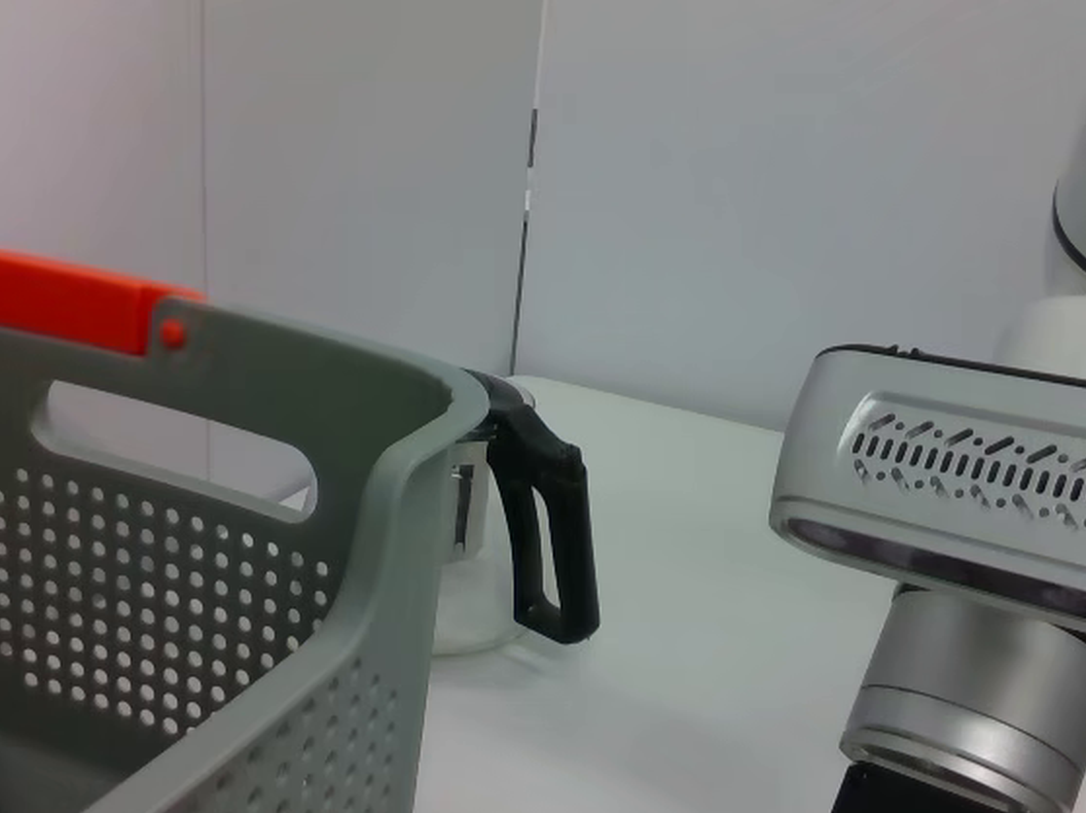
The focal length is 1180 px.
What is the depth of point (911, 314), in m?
0.858
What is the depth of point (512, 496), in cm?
53.2
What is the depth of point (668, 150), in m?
0.870
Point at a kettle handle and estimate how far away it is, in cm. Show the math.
Location: (534, 461)
Edge pixels: (525, 402), (567, 642)
Size in pixels = sqrt((567 - 525)^2 + (642 - 402)^2) = 244 px
Actual size ≈ 11.0 cm
Distance = focal length * actual size / size in pixels = 1180 * 11.0 / 244 = 53.2 cm
